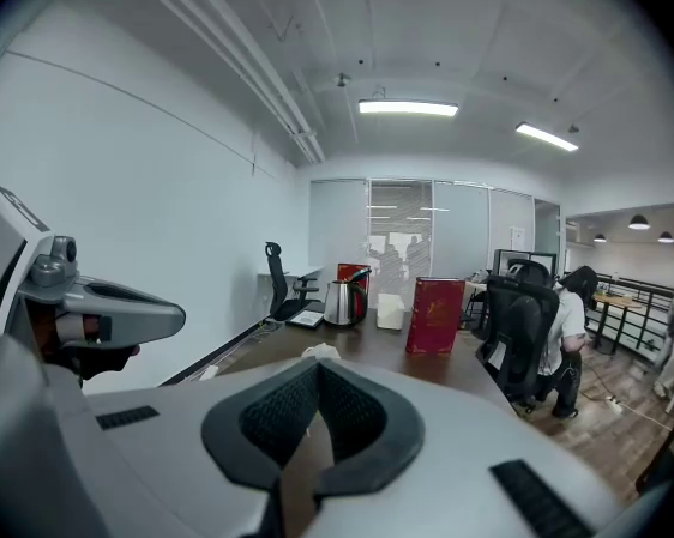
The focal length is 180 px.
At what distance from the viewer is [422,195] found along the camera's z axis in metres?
2.879

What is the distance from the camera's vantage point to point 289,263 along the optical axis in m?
3.108

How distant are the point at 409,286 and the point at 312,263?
1805mm

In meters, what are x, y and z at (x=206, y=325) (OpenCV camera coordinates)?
(-1.210, 0.531, 1.414)

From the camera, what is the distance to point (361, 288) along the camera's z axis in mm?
774

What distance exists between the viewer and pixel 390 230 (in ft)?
9.999

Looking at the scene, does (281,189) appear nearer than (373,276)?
Yes

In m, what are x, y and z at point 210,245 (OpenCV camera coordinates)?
(-1.168, -0.227, 1.451)

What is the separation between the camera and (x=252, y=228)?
2062mm

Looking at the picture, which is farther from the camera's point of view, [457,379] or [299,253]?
[299,253]

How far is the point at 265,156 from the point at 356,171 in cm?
159.3

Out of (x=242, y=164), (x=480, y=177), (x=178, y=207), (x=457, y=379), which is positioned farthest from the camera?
(x=480, y=177)

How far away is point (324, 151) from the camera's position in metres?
3.049

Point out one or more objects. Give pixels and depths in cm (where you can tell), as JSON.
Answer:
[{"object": "kettle", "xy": [342, 303], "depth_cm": 79.6}, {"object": "tea bag", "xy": [319, 352]}]

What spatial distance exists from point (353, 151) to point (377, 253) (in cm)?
190.2

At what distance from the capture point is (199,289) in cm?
134.5

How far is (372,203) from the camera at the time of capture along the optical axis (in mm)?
3045

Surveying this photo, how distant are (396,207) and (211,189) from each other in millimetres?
2718
